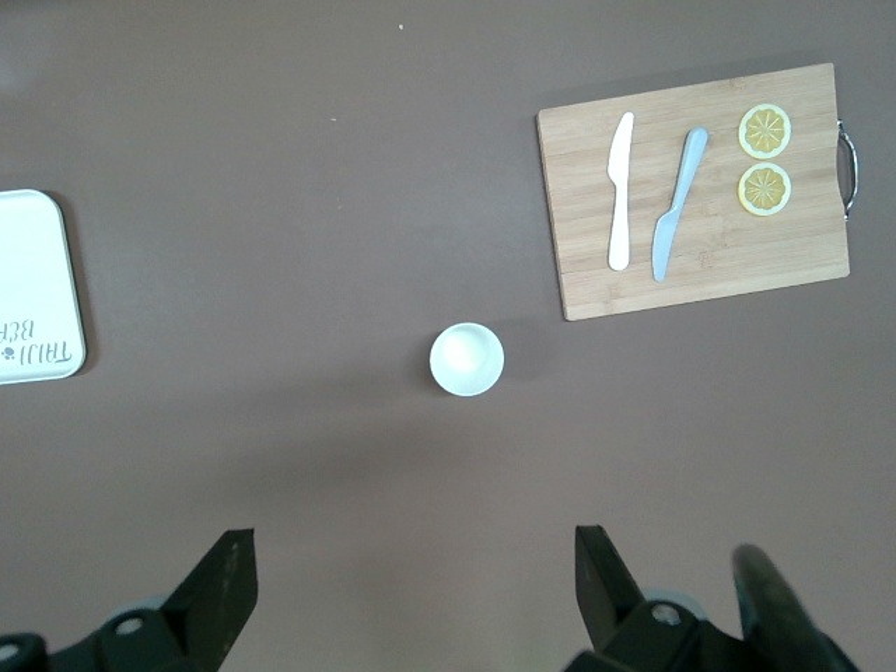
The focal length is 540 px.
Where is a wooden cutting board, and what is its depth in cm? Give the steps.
Location: (730, 251)
Opposite edges: (551, 215), (836, 170)
Apparent span = √((836 - 551)² + (215 - 170)²) = 289 px
Actual span ≈ 32.8 cm
Depth = focal length × actual span / apparent span = 540 × 32.8 / 289 = 61.3 cm
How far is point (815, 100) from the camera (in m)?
0.599
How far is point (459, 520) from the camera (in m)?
0.662
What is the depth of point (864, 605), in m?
0.671
